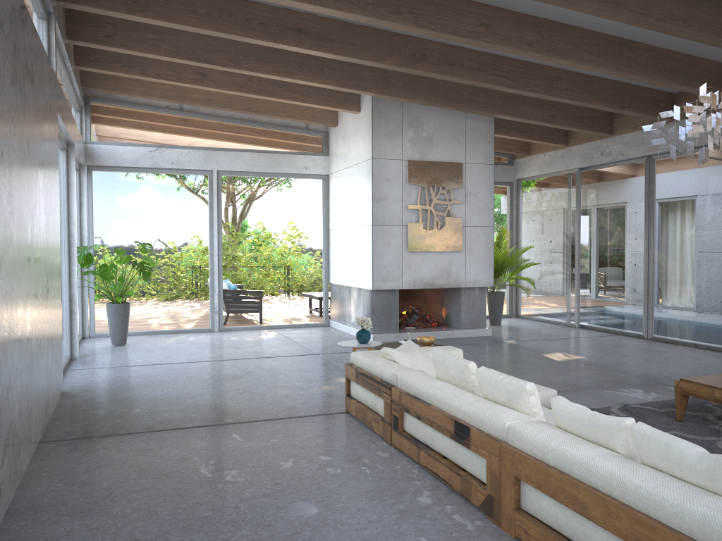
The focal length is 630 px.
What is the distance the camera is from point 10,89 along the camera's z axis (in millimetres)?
3588

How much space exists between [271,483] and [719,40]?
5555 mm

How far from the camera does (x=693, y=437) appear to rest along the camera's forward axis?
14.7 ft

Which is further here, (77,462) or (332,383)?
(332,383)

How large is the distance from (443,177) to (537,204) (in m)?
3.13

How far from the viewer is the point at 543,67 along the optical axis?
311 inches

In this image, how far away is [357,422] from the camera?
4930mm

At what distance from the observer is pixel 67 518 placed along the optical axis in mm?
3183

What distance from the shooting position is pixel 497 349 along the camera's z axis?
333 inches

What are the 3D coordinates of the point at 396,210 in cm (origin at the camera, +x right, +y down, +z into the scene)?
(52, -89, 921)

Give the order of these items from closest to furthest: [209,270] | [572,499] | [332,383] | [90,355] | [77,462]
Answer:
[572,499], [77,462], [332,383], [90,355], [209,270]

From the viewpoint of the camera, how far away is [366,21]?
5940 mm

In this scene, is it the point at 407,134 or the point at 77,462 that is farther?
the point at 407,134

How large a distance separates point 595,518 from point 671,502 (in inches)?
14.7

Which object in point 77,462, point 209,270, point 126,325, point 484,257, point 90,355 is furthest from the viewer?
point 209,270

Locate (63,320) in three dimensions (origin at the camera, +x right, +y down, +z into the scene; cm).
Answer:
(-354, 59, 744)

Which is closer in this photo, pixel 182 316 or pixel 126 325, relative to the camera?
pixel 126 325

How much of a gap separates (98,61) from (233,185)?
296cm

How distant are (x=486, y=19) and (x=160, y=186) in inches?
237

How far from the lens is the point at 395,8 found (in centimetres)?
592

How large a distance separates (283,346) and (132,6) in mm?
4671

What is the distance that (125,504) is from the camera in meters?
3.36

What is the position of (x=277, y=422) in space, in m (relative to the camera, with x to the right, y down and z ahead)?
(-0.66, 1.20, 4.94)
